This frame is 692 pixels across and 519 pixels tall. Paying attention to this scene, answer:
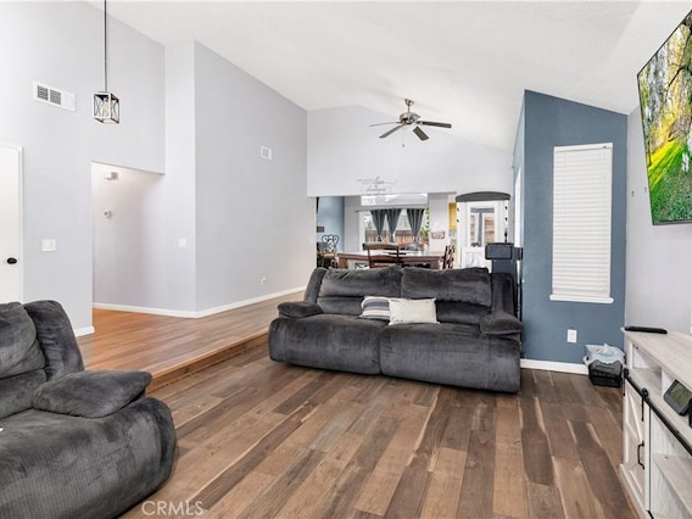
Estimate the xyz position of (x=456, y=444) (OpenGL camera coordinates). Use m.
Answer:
(0.66, -1.11, -2.50)

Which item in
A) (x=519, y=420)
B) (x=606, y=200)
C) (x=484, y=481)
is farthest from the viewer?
(x=606, y=200)

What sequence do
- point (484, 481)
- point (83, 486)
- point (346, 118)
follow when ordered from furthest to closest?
1. point (346, 118)
2. point (484, 481)
3. point (83, 486)

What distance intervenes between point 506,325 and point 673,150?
5.51 feet

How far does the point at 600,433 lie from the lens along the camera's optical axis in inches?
105

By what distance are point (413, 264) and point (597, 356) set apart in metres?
4.37

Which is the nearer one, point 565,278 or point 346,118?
point 565,278

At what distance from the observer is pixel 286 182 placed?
7880 mm

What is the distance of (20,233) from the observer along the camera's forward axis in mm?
4004

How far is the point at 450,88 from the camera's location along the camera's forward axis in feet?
16.0

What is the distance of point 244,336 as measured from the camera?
15.1ft

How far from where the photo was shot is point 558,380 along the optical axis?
366 cm

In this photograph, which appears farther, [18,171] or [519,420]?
[18,171]

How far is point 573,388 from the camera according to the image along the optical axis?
347 cm

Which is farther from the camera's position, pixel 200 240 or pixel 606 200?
pixel 200 240

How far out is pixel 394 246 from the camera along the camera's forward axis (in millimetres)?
7406

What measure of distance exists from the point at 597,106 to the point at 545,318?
1.94 meters

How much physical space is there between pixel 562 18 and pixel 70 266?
506 centimetres

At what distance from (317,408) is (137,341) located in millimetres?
2395

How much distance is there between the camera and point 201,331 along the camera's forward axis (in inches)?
188

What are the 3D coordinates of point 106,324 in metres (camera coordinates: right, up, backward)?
(-3.06, -0.83, -5.19)

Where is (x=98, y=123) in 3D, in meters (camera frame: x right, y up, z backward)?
(-2.90, 1.59, -4.75)

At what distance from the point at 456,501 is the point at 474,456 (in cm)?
46
